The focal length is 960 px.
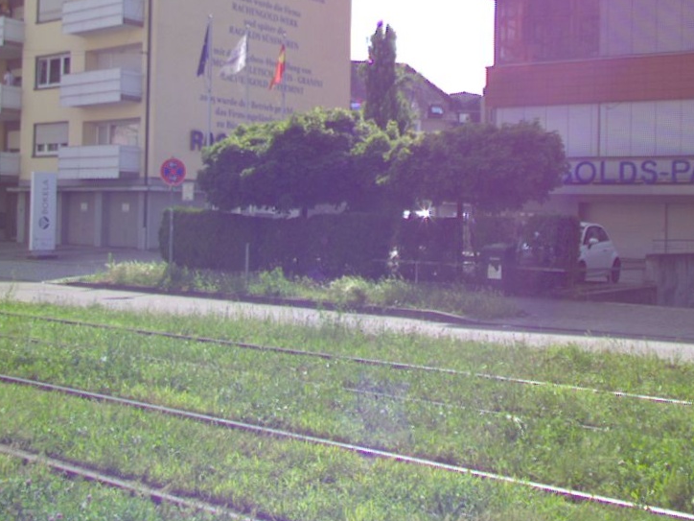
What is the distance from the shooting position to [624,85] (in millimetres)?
34135

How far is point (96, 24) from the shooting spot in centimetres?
3593

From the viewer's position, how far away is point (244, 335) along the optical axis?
11.4 m

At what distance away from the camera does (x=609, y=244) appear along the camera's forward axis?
2403cm

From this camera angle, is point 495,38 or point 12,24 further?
point 12,24

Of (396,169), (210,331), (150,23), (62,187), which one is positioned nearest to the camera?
(210,331)

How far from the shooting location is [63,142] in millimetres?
39134

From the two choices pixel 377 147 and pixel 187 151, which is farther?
pixel 187 151

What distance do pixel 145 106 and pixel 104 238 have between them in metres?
5.51

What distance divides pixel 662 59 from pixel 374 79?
21.5 metres

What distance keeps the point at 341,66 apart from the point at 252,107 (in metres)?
6.64

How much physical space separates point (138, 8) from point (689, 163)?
20805mm

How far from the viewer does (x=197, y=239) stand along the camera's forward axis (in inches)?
1009

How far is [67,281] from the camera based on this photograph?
2398cm

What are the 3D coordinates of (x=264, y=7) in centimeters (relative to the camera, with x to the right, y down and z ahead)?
(-354, -1053, 4022)

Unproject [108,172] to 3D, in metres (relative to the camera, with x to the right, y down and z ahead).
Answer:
(-8.95, -3.24, 35.60)

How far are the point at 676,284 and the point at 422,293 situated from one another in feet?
31.0

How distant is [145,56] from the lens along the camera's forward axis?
117ft

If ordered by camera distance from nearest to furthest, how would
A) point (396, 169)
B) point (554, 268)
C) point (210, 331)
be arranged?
point (210, 331) → point (554, 268) → point (396, 169)

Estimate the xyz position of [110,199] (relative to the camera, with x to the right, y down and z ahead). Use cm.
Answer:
(-939, -237, 3768)

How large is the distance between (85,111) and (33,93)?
151 inches

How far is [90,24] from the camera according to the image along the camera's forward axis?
1422 inches

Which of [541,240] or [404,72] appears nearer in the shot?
[541,240]
